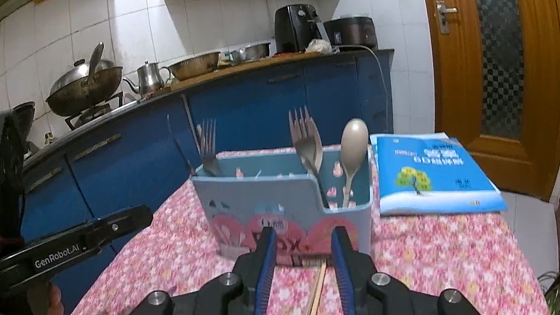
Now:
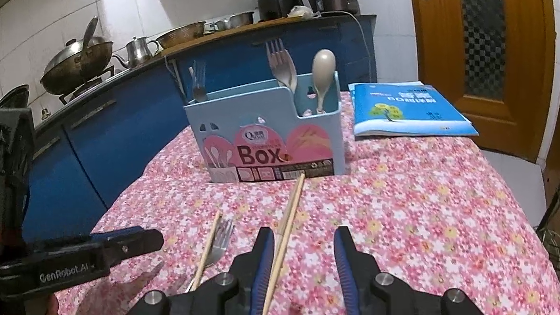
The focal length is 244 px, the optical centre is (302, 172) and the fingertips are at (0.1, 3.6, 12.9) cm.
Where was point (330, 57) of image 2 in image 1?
[361, 128]
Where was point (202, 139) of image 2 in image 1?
[211, 215]
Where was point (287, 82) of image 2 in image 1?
[311, 158]
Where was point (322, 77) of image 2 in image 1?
[352, 155]
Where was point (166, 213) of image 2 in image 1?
[172, 288]
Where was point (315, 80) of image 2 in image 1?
[344, 159]
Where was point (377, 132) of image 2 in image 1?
[405, 210]
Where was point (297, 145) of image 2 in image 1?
[320, 237]
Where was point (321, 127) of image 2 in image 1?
[349, 221]
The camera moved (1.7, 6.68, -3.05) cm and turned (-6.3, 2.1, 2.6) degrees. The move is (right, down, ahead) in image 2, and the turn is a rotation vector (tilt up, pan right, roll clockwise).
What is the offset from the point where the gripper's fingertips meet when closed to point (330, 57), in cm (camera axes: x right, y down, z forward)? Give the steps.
Same point in image 1: (361, 128)
Lens distortion: too large to triangulate
Estimated depth ≈ 27.0 cm
Right of the camera ≈ 3.3 cm
Down from the camera ≈ -13.9 cm
Offset = (right, down, depth) - fingertips = (3.3, -13.9, 27.0) - (0.1, 3.6, 12.9) = (3.2, -17.5, 14.1) cm
Between the fingers? no
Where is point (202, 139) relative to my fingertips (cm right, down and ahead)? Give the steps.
Same point in image 1: (211, 215)
Lens distortion: too large to triangulate
Estimated depth ≈ 29.3 cm
Right of the camera ≈ -12.9 cm
Down from the camera ≈ -4.2 cm
Offset = (right, down, depth) - fingertips = (-12.9, -4.2, 29.3) - (0.1, 3.6, 12.9) = (-13.0, -7.8, 16.4) cm
Between the fingers? no
